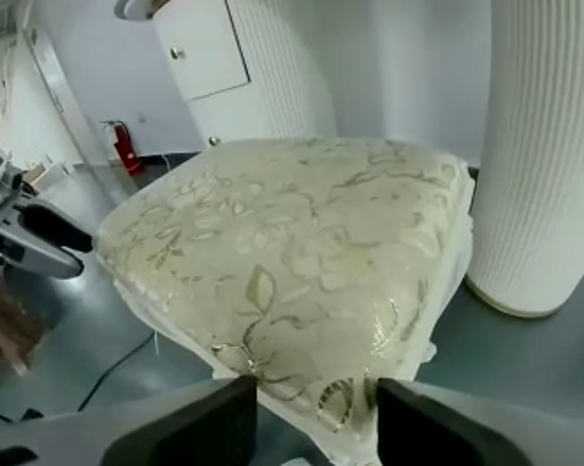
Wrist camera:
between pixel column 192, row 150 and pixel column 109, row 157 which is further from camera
Pixel column 109, row 157
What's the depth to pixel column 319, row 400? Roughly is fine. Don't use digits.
Eleven centimetres
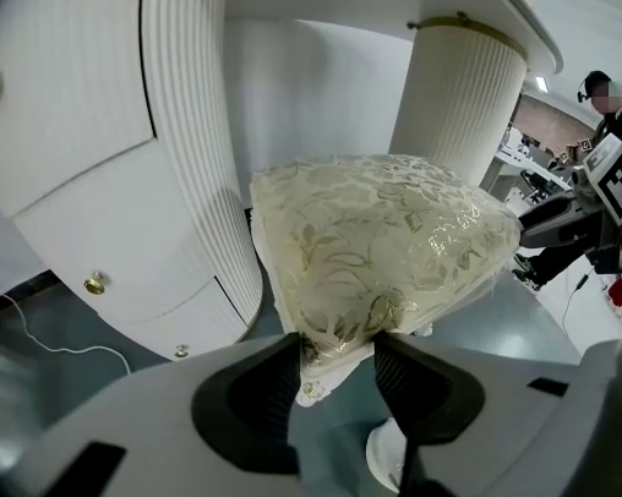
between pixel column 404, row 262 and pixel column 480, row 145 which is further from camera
Pixel column 480, row 145
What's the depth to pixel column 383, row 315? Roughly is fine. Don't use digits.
Nine centimetres
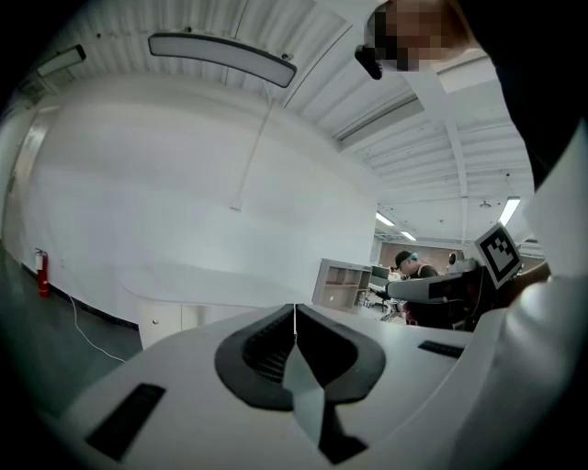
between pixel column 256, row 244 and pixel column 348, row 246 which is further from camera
Pixel column 348, row 246
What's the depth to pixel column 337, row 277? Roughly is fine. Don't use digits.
One hundred fifty-nine centimetres
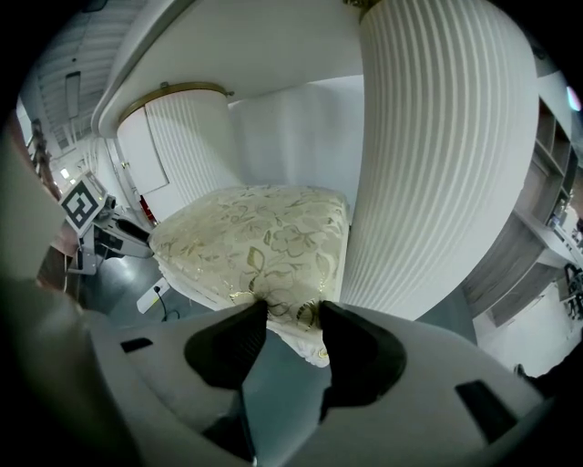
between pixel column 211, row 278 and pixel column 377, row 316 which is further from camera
Pixel column 211, row 278
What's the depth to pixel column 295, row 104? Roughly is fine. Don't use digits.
Thirty centimetres
